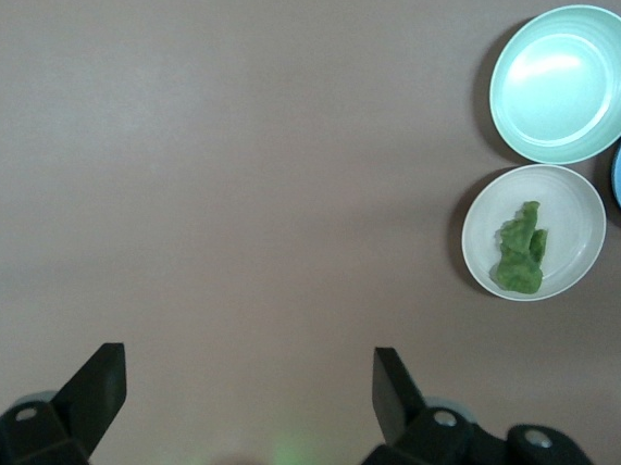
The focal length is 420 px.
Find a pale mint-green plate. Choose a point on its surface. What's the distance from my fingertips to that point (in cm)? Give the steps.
Where the fingertips would meet: at (249, 368), depth ≈ 16.4 cm
Pale mint-green plate: at (557, 74), depth ≈ 55.3 cm
Forward = object depth - fingertip depth = 55.3 - 16.4 = 38.9 cm
Right of the fingertips ≈ 38.2 cm
Down from the fingertips ≈ -24.1 cm
Distance = √(forward² + right² + down²) = √(38.9² + 38.2² + (-24.1)²) = 59.6 cm
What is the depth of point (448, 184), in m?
0.594
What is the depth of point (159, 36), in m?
0.556
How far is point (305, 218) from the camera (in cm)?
60.6
